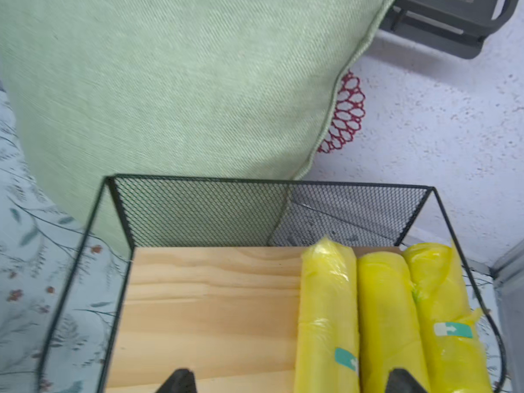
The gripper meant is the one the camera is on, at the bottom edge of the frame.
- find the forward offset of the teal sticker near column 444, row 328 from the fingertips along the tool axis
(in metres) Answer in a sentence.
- The along-axis distance from the fingertips to the teal sticker near column 444, row 328 works out to 0.11 metres.
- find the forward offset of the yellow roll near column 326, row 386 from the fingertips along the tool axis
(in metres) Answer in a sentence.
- The along-axis distance from the fingertips to the yellow roll near column 326, row 386 works out to 0.07 metres.
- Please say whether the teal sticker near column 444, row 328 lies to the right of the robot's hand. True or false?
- True.
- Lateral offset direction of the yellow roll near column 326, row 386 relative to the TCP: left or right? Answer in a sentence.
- From the hand's current position, the yellow roll near column 326, row 386 is to the right.
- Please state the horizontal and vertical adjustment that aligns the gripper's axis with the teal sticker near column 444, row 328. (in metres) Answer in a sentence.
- The in-plane displacement from the gripper axis to the teal sticker near column 444, row 328 amounts to 0.12 metres to the right and 0.09 metres down.
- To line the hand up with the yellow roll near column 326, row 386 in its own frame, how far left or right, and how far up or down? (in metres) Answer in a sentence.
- The alignment correction needed for the yellow roll near column 326, row 386 in the gripper's own frame is 0.02 metres to the right and 0.09 metres down.
